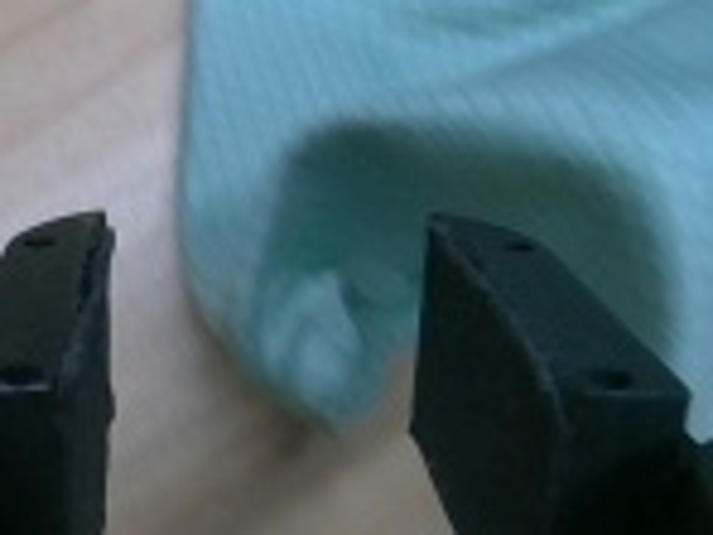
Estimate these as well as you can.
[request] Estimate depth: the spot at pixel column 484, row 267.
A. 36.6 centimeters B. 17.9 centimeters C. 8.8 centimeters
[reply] C
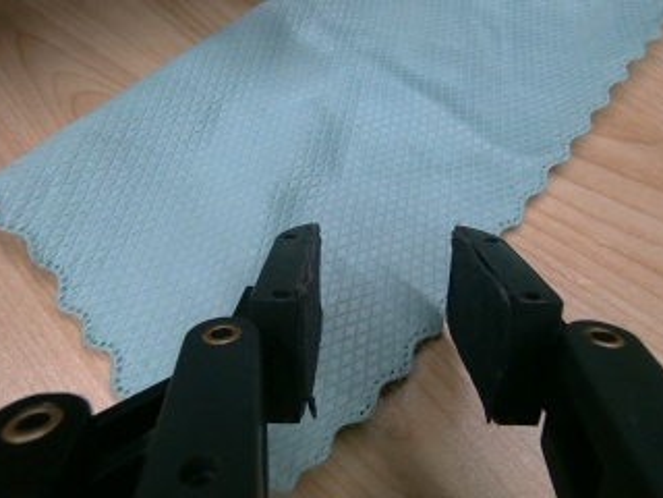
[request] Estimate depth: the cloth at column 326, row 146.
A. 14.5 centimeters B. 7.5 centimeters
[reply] A
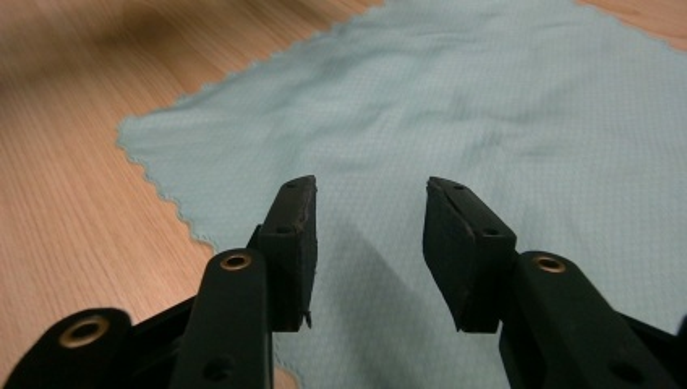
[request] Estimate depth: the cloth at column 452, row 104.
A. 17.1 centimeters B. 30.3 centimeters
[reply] A
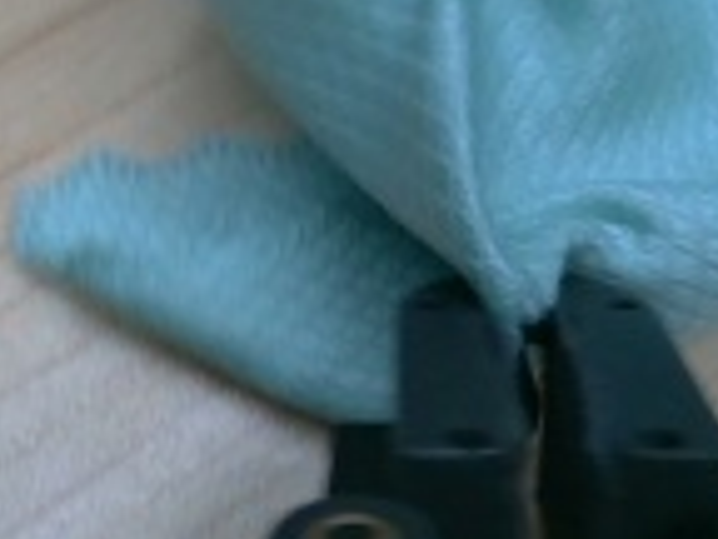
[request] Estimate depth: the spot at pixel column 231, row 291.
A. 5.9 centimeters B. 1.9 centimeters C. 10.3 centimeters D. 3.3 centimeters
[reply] C
